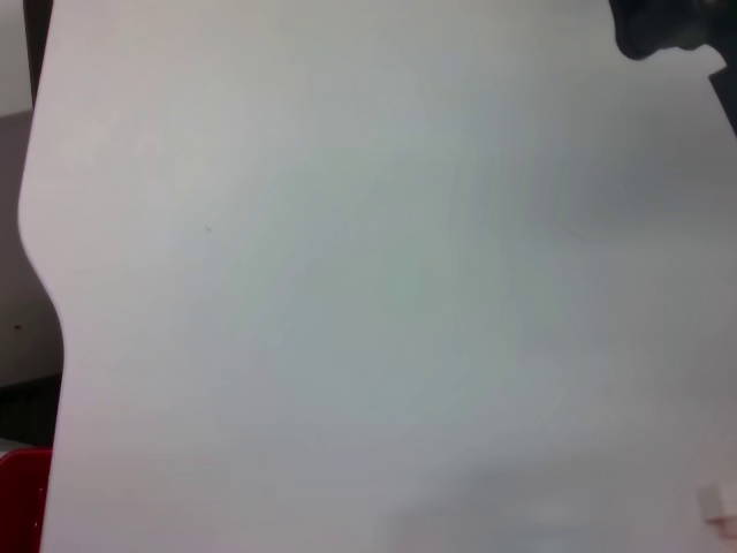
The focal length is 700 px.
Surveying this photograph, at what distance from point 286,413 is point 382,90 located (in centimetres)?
12.4

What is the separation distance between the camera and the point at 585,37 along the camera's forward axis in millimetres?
266

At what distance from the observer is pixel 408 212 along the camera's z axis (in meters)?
0.240

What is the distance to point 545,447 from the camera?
0.684 feet

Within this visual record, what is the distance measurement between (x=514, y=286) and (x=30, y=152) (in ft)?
0.586

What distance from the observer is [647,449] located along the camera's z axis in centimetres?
20.7

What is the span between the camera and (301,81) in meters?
0.263

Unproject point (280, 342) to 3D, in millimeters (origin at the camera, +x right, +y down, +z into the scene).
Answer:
(-30, 20, 224)

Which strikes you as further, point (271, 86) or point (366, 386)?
point (271, 86)

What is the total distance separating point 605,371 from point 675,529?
48 millimetres

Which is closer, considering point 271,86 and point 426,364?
point 426,364

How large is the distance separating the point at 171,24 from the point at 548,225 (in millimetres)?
165

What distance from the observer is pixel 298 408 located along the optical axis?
21.6cm

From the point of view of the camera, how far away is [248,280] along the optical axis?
23.3cm

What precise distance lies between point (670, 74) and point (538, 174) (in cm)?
6.6

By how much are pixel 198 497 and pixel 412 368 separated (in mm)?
74

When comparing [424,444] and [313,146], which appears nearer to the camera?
[424,444]

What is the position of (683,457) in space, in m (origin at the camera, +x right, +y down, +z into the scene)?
(0.090, 0.052, 0.206)

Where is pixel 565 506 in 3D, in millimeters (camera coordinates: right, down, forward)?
(55, 65, 202)

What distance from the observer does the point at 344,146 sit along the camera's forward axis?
9.88 inches

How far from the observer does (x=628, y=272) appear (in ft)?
0.750
